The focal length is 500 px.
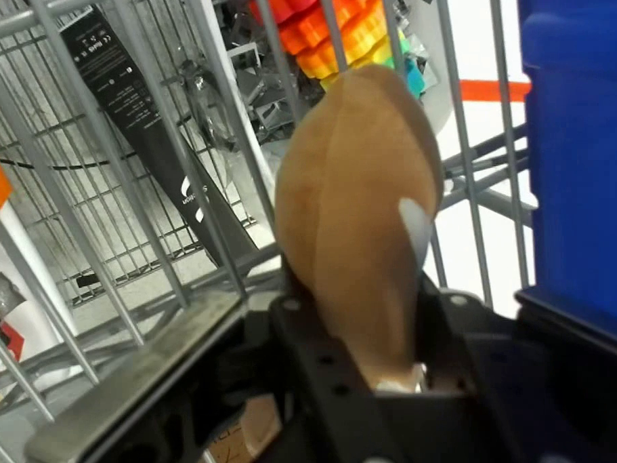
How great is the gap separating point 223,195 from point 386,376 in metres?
0.610

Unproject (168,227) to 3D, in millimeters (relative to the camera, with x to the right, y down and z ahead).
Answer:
(-222, -6, 772)

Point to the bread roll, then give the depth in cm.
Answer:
(357,183), 12.8 cm

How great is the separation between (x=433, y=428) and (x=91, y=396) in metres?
0.061

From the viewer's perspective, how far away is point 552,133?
0.181m

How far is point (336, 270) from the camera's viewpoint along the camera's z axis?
0.129 m

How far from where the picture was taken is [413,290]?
133 millimetres

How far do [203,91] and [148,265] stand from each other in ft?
1.002

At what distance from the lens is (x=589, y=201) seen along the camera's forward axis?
0.582 ft

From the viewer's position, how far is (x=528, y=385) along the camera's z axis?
94mm

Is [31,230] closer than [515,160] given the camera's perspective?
No

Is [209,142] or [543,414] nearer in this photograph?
[543,414]

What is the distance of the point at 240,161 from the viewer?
2.232 feet

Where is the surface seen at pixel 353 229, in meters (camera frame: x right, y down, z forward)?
(0.011, -0.001, 0.129)

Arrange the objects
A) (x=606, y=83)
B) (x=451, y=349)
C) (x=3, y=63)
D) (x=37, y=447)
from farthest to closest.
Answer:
(x=3, y=63), (x=606, y=83), (x=451, y=349), (x=37, y=447)

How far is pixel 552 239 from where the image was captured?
0.646 ft

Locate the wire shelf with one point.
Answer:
[2,29]

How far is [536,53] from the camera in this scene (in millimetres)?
172

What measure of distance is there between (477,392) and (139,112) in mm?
565
